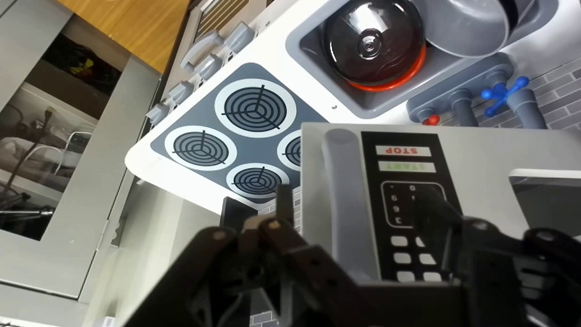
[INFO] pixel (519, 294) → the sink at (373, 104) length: 0.440 m
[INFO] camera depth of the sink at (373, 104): 0.503 m
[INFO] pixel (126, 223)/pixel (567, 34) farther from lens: pixel (126, 223)
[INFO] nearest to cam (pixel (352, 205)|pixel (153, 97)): pixel (352, 205)
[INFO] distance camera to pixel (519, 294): 0.084 m
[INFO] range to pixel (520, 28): 0.405 m
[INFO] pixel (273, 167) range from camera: 0.620 m
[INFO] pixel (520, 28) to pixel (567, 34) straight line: 0.071 m
